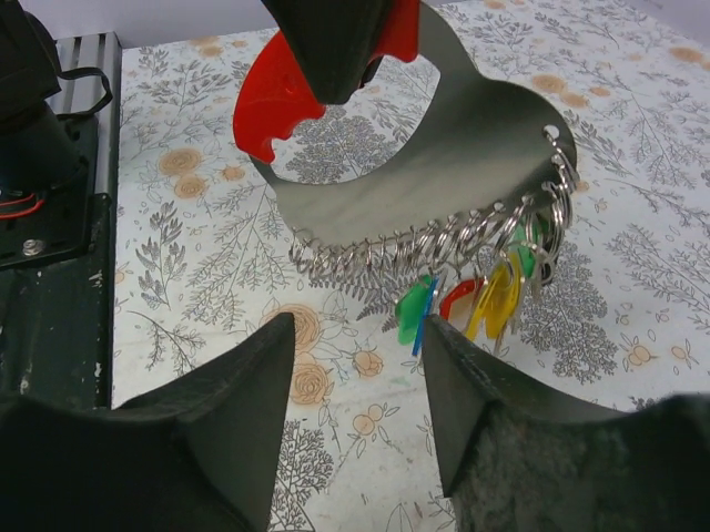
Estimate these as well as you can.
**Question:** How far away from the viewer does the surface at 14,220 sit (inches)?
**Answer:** approximately 13.5 in

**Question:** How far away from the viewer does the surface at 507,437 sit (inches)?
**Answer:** approximately 2.5 in

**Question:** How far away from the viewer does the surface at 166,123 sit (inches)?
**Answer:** approximately 17.2 in

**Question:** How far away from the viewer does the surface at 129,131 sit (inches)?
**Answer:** approximately 16.9 in

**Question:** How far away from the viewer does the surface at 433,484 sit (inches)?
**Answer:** approximately 9.0 in

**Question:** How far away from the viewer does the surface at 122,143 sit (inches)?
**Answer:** approximately 16.4 in

